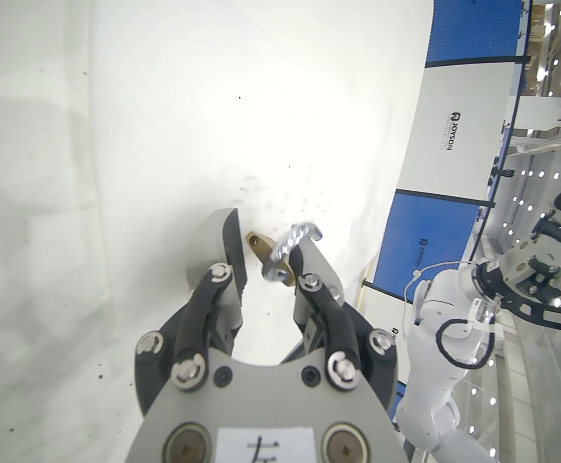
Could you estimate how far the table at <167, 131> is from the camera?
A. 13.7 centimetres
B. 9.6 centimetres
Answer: B
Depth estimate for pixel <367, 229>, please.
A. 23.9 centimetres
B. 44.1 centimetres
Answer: B
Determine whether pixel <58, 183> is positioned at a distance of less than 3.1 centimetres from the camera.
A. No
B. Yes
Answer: A
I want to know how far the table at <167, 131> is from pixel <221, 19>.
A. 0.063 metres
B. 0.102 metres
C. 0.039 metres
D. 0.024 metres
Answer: A
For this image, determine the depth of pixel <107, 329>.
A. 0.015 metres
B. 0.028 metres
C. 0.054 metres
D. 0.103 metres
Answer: D
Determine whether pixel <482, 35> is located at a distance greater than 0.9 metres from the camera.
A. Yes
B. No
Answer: A
